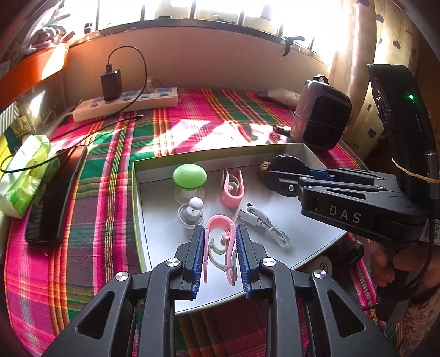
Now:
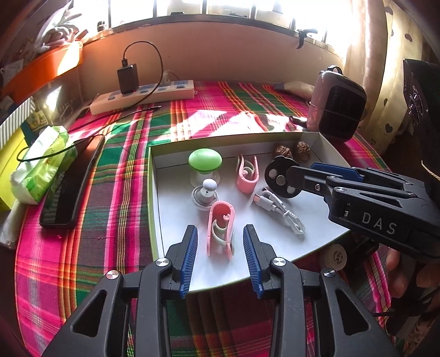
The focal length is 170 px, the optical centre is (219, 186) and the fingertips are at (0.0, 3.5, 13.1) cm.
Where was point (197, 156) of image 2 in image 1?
[181, 173]
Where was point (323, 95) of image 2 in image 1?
[309, 105]
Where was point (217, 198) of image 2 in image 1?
[203, 216]
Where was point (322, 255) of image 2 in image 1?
[308, 269]
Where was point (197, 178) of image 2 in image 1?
[181, 195]
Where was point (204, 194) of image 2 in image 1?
[190, 213]
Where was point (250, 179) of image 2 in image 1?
[235, 194]
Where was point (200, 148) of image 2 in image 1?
[185, 163]
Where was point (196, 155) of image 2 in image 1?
[181, 172]
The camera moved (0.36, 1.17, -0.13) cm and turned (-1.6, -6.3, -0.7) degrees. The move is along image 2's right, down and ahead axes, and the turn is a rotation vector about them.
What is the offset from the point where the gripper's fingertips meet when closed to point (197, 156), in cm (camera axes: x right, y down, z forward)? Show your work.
In image 1: (181, 173)
Lens distortion: small
Without the rotation = (181, 173) rotated by (1.6, 6.3, 0.7) degrees = (200, 168)
Disparity in y = 168 - 156 = 12 px
Pixels from centre = 168 - 186 = -18 px
Depth = (focal length · move down - pixels from centre · move ahead) / disparity = (170 · 1.17 - (-18) · (-0.13)) / 12 = (198.9 - 2.34) / 12 = 196.56 / 12 = 16.4 cm
Right of the camera = (x - centre x) · depth / focal length = (197 - 219) · 16.4 / 170 = -2.1 cm
Down from the camera = (y - centre y) · depth / focal length = (156 - 186) · 16.4 / 170 = -2.9 cm
Offset = (right, down, depth) - fingertips = (-2.1, -2.9, 16.4) - (0.0, 3.5, 13.1) = (-2.1, -6.4, 3.3) cm
Between the fingers? no
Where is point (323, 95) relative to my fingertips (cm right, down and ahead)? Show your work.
In image 1: (309, 105)
Lens distortion: too large to triangulate
Depth by eye ≈ 21.4 cm
Right of the camera ≈ 17.3 cm
Down from the camera ≈ -15.2 cm
Offset = (right, down, depth) - fingertips = (17.3, -15.2, 21.4) - (0.0, 3.5, 13.1) = (17.3, -18.7, 8.3) cm
Between the fingers? no
